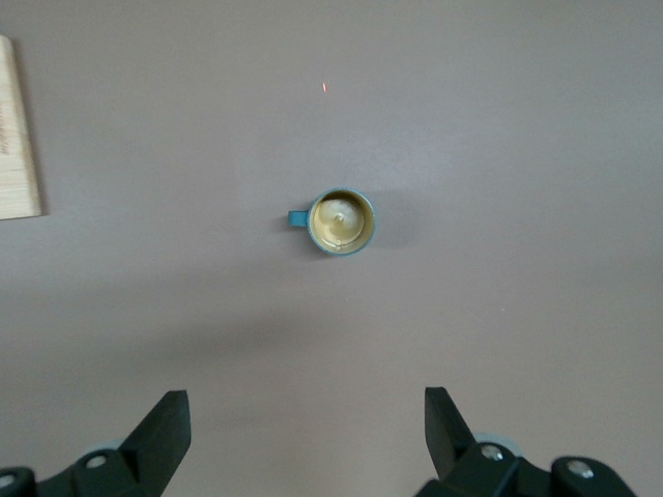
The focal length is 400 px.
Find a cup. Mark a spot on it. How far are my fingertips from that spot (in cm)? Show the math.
Where the fingertips would meet: pixel (307, 396), depth: about 16.4 cm
Cup: pixel (339, 220), depth: about 57.3 cm
Ahead = object depth - fingertip depth = 57.3 - 16.4 = 40.9 cm
Right of the fingertips: about 1.8 cm
Down from the fingertips: about -10.3 cm
Distance = sqrt(ahead^2 + right^2 + down^2) = sqrt(40.9^2 + 1.8^2 + (-10.3)^2) = 42.2 cm
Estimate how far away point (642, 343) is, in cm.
61.5
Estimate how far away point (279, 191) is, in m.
0.572
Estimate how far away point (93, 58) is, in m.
0.544
